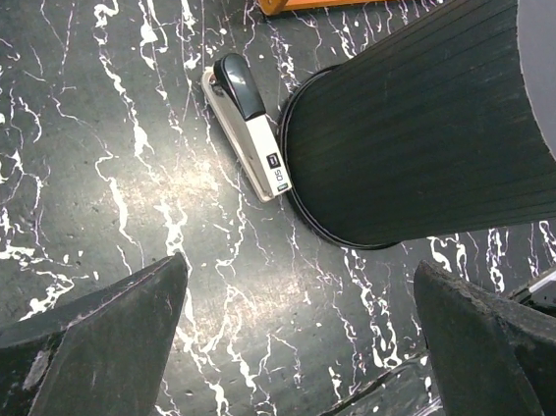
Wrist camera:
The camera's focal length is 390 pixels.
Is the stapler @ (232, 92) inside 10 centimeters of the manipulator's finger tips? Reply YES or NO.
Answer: NO.
